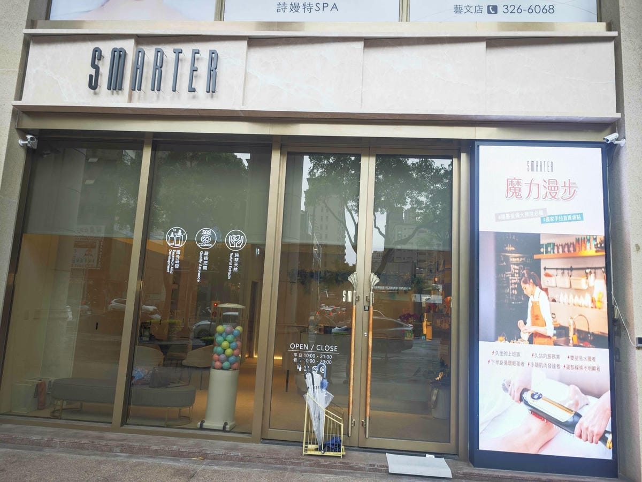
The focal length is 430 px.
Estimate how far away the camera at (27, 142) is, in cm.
449.0
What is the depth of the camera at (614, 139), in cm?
397.2
